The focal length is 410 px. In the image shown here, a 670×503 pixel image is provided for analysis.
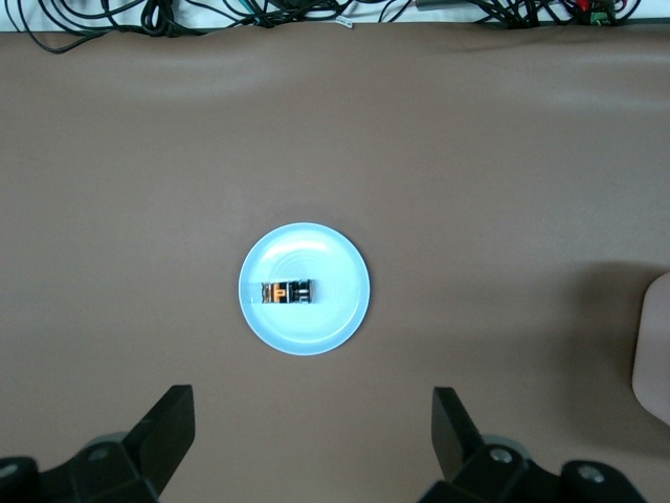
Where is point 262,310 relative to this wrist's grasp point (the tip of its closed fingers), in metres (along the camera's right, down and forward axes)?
(-0.100, 0.017, 0.425)

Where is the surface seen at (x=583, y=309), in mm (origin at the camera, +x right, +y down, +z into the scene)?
(339, 74, 557)

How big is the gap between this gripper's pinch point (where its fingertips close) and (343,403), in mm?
446

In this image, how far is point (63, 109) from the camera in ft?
2.032

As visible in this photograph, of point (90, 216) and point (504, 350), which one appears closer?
point (504, 350)

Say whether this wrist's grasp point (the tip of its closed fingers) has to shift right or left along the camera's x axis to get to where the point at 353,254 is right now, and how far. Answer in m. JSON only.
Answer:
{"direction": "right", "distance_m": 0.031}

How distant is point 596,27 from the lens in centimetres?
55.8

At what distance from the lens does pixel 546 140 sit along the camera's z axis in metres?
0.562

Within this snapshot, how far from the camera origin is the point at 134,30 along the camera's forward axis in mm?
609

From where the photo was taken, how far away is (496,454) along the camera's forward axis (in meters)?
0.103

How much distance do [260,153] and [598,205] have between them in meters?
0.482

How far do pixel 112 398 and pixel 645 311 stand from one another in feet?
2.515

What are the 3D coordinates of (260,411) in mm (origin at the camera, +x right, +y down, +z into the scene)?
(-115, 228, 594)

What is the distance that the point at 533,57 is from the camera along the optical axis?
0.564 m

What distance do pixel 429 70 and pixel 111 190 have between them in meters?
0.504

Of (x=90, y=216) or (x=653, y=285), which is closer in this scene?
(x=653, y=285)

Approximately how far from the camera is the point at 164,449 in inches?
5.02

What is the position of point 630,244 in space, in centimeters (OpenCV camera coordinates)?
(40.2, -1.6, 55.2)

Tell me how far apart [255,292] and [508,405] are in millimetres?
390

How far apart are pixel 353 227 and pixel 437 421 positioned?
45.2 cm

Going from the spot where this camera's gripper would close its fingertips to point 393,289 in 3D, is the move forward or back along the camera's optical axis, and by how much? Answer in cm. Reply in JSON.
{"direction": "forward", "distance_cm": 41.4}

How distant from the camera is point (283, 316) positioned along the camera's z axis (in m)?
0.587

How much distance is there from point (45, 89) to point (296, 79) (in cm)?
39.3

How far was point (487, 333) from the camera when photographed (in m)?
0.567

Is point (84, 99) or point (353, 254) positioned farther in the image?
point (84, 99)
